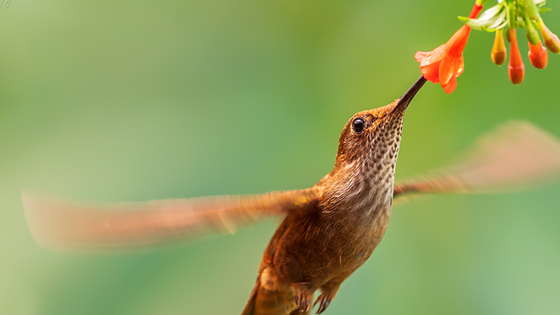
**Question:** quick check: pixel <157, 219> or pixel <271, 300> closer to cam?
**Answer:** Pixel <157, 219>.

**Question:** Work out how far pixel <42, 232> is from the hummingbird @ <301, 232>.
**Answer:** 3.0 inches.

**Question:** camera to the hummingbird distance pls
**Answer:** 8.6 inches.

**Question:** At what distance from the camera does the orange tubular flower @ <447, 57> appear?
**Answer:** 7.5 inches.

